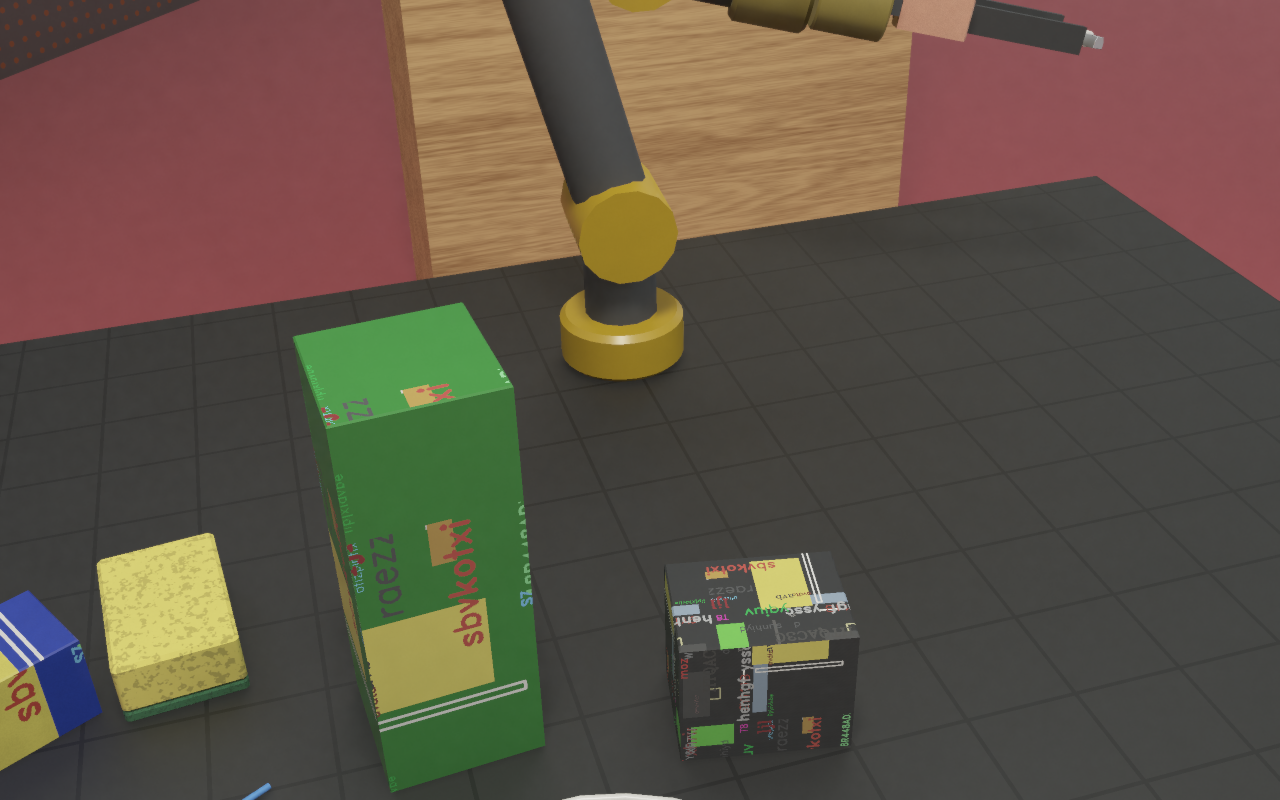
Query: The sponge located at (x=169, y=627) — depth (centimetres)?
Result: Estimated at 67.1cm.
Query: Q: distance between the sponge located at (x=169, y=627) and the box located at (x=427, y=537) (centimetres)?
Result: About 19.0cm apart.
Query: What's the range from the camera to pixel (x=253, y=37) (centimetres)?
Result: The camera is 369.0cm from pixel (x=253, y=37).
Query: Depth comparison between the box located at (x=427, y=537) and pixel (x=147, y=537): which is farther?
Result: pixel (x=147, y=537)
